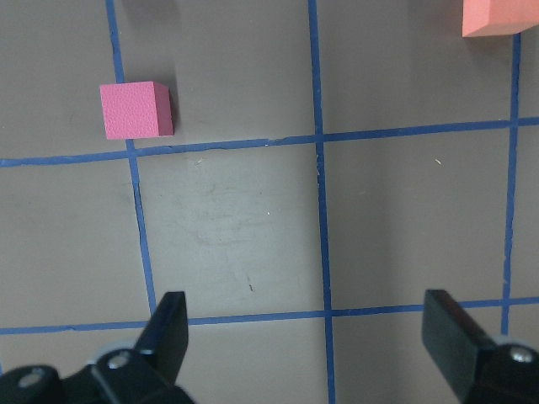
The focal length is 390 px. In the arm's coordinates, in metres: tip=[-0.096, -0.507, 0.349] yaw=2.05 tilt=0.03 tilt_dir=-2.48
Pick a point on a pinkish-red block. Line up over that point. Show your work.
Pinkish-red block: at (136, 107)
Going straight down, the gripper lands at: (293, 182)
Gap right in the image ≈ -0.173 m
Gap up in the image ≈ 0.093 m
Image right, in the arm's axes = (cos(yaw), sin(yaw)) = (cos(2.05), sin(2.05)) = (-0.461, 0.887)
Image up, in the arm's axes = (-sin(yaw), cos(yaw)) = (-0.887, -0.461)
Move = gap right × image right + gap up × image up = -0.173 × (-0.461, 0.887) + 0.093 × (-0.887, -0.461) = (-0.003, -0.196) m
Goal = tip + move = (-0.096, -0.507) + (-0.003, -0.196) = (-0.099, -0.703) m
Length of the move = √((-0.003)² + (-0.196)²) = 0.196 m
Lined up before moving (within 0.02 m)? 0.196 ≥ 0.02, so no
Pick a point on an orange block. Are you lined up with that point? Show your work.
Orange block: at (487, 17)
Going straight down, the gripper lands at: (293, 182)
Gap right in the image ≈ 0.205 m
Gap up in the image ≈ 0.181 m
Image right, in the arm's axes = (cos(yaw), sin(yaw)) = (cos(2.05), sin(2.05)) = (-0.461, 0.887)
Image up, in the arm's axes = (-sin(yaw), cos(yaw)) = (-0.887, -0.461)
Move = gap right × image right + gap up × image up = 0.205 × (-0.461, 0.887) + 0.181 × (-0.887, -0.461) = (-0.255, 0.098) m
Goal = tip + move = (-0.096, -0.507) + (-0.255, 0.098) = (-0.351, -0.409) m
Length of the move = √((-0.255)² + 0.098²) = 0.273 m
Lined up (within 0.02 m)? 0.273 ≥ 0.02, so no
